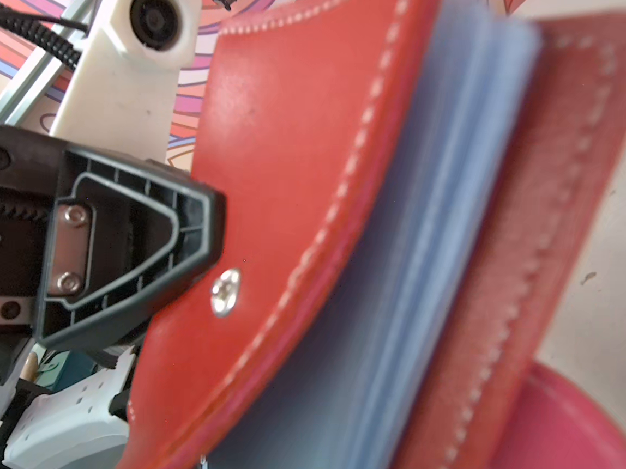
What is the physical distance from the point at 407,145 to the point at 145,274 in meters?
0.078

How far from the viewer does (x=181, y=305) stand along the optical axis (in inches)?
3.49

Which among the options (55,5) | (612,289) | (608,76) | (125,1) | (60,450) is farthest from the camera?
(55,5)

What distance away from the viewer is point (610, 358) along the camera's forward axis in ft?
0.741

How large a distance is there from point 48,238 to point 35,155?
2.7cm

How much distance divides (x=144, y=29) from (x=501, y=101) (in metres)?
0.145

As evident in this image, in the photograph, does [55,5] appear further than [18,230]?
Yes

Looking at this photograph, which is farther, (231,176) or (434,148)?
(231,176)

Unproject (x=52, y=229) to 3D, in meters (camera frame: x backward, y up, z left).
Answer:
(-0.113, 0.002, 0.087)

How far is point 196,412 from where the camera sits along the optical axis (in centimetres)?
5.9

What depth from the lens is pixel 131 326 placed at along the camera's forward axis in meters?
0.104

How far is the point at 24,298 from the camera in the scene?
0.121 meters

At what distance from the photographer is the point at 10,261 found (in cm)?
12.0

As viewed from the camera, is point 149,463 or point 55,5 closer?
point 149,463

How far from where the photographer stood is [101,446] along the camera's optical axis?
302mm

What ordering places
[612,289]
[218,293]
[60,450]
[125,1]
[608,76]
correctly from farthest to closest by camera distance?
[60,450]
[612,289]
[125,1]
[218,293]
[608,76]

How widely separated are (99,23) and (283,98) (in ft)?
0.398

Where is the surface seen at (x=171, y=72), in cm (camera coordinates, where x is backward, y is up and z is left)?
(-15.8, 6.9, 6.5)

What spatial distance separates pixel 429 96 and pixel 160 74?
0.147 metres

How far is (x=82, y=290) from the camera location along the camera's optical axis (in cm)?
11.4

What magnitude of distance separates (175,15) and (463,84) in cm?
14.2

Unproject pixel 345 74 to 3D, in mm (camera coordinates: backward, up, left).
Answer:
(-49, 20, -4)

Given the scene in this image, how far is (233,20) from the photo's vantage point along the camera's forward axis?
84mm
